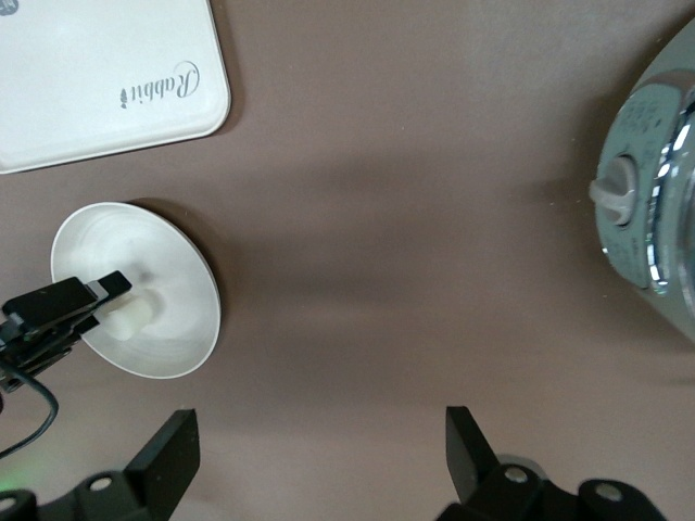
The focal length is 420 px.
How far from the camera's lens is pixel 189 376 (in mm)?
481

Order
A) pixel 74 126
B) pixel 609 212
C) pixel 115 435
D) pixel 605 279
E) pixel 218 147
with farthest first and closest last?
pixel 115 435, pixel 74 126, pixel 218 147, pixel 605 279, pixel 609 212

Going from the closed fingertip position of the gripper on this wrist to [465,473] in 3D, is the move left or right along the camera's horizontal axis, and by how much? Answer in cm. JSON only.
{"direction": "right", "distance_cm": 4.5}

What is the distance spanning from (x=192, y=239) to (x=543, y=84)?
0.334 metres

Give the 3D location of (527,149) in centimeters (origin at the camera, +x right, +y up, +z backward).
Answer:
(13.4, 8.6, -31.6)

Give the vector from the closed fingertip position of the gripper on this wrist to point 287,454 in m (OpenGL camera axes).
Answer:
(-0.062, -0.164, -0.323)

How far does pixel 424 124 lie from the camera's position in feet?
1.077

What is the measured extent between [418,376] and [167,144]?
0.322m

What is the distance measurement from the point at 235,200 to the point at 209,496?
15.98 inches

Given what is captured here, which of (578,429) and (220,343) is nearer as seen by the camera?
(578,429)

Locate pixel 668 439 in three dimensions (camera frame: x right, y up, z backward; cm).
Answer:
(28.1, -15.6, -36.8)

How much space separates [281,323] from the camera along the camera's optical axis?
0.425 metres

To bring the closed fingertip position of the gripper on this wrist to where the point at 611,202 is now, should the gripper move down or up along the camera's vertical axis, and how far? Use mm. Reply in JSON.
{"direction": "up", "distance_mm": 93}

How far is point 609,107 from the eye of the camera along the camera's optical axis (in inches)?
11.60

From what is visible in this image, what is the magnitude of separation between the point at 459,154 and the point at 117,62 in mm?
308

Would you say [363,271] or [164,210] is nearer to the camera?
[363,271]

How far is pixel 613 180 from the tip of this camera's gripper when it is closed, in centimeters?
20.9

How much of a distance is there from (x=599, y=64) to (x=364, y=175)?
18.5 cm

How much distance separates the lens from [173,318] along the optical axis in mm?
453

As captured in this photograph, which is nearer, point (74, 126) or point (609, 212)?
point (609, 212)

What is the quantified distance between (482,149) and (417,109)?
0.059 meters

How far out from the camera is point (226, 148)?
374 millimetres

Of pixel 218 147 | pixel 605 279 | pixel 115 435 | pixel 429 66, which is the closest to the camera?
pixel 429 66

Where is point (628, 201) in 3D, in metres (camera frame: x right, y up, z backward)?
(0.150, 0.033, -0.224)

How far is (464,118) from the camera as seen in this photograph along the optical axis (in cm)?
32.0

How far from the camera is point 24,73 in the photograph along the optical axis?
394 millimetres

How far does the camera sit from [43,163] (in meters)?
0.422
